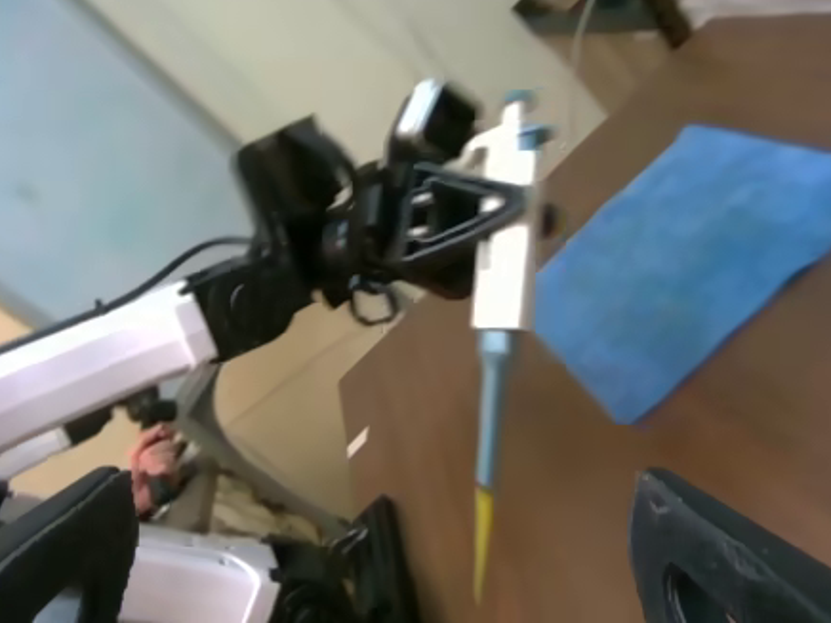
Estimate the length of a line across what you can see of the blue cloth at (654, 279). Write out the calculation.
True span: about 30.6 cm
Endpoints: (563, 360), (804, 149)
Span in the image = sqrt((804 - 563)^2 + (360 - 149)^2) = 320 px
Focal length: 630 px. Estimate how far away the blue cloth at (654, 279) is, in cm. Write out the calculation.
Distance from the camera = focal length * true span / span in the image = 630 * 30.6 / 320 = 60.2 cm
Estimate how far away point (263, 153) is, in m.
0.44
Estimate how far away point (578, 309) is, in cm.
70.0
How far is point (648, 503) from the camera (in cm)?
8.9
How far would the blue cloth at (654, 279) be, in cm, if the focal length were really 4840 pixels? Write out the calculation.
Distance from the camera = focal length * true span / span in the image = 4840 * 30.6 / 320 = 462.8 cm
